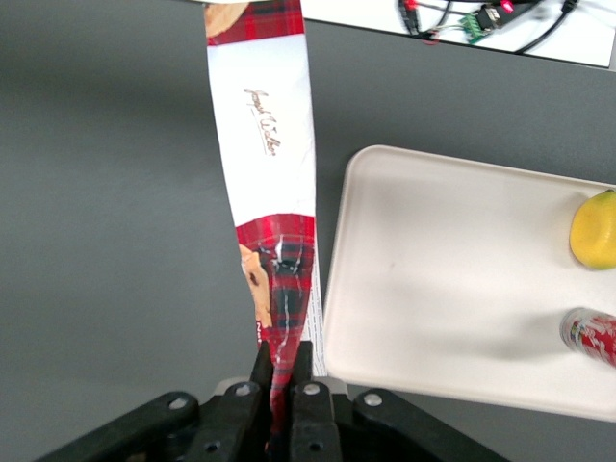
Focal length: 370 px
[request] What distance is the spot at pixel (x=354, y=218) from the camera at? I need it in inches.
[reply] about 16.6 inches
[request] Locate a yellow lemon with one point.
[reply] (x=595, y=229)
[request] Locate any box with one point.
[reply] (x=269, y=192)
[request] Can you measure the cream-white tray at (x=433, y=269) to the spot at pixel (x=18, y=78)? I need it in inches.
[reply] about 20.1 inches
